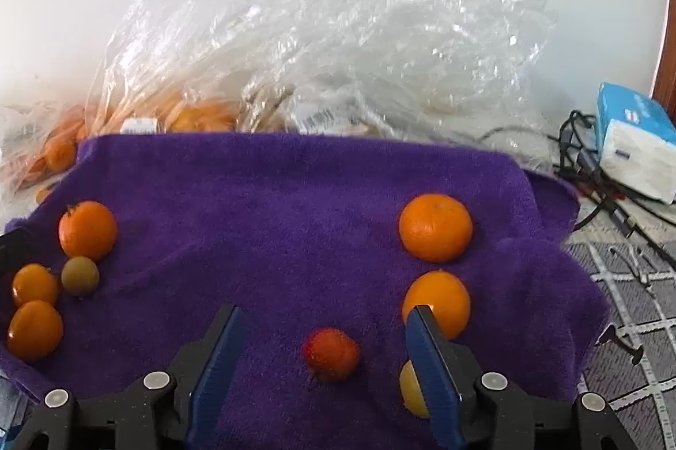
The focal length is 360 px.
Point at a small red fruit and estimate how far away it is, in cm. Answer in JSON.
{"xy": [331, 354], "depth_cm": 13.7}
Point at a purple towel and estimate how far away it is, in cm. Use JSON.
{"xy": [284, 210], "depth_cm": 22.9}
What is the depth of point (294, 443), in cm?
12.4
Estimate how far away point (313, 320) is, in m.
0.167
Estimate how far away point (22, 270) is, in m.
0.159
